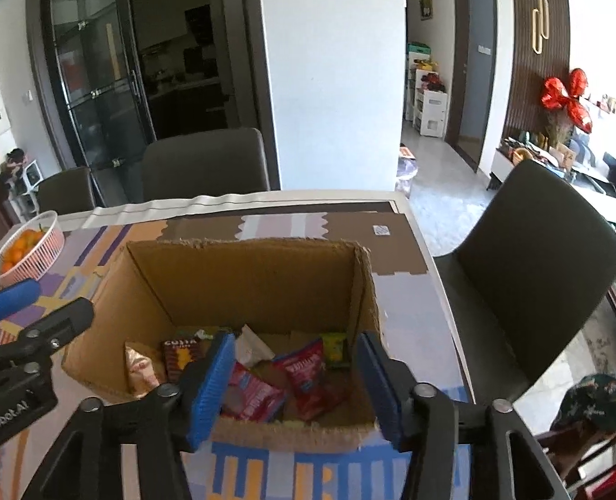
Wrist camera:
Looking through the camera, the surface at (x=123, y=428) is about 5.6cm away.
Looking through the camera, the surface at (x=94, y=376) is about 17.0cm away.
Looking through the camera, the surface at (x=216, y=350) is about 9.7cm away.
